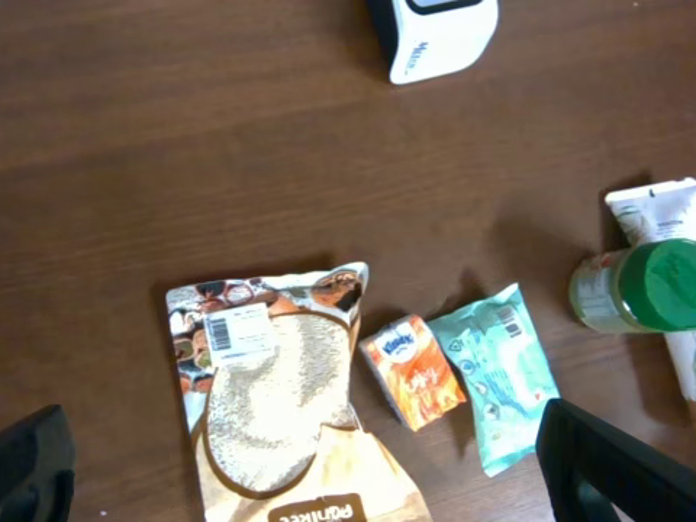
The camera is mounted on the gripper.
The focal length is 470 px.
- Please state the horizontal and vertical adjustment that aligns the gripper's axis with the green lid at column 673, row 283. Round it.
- Right: 26 centimetres, then down: 9 centimetres.
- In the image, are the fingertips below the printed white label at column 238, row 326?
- Yes.
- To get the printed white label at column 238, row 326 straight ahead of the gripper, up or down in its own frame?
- Down.
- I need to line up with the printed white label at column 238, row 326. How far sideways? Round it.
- Left: 5 centimetres.
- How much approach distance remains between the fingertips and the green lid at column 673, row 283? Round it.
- About 22 centimetres.
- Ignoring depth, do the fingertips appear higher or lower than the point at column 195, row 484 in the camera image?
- Higher.
